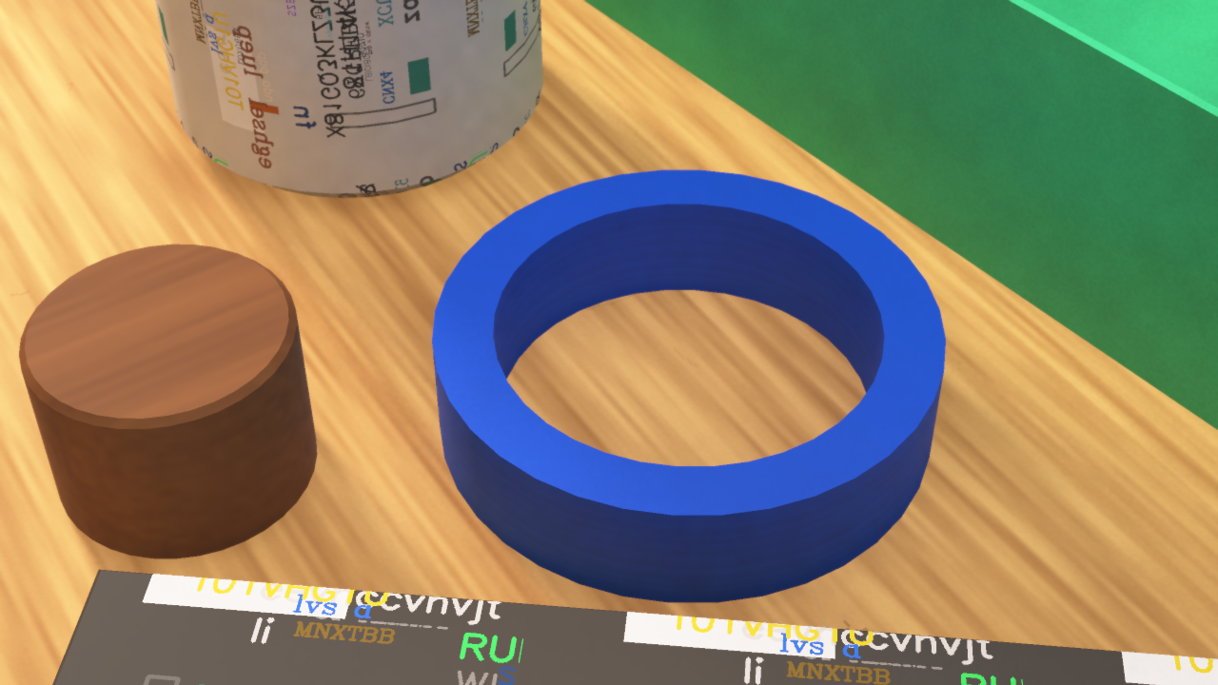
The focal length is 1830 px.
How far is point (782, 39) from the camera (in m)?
0.43
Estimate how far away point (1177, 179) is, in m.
0.35
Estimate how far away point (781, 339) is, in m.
0.39
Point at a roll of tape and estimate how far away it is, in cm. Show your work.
Position in the image: (687, 509)
Edges: (436, 386), (940, 386)
Size in pixels = 940 − 436 = 504 px
Real size ≈ 9.5 cm
Depth = focal length × real size ÷ size in pixels = 1830 × 9.5 ÷ 504 = 34.5 cm
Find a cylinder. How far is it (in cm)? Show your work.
Position in the image: (171, 400)
Edges: (136, 250), (211, 551)
Size in pixels = √((211 − 136)² + (551 − 250)²) = 310 px
Real size ≈ 6.0 cm
Depth = focal length × real size ÷ size in pixels = 1830 × 6.0 ÷ 310 = 35.4 cm
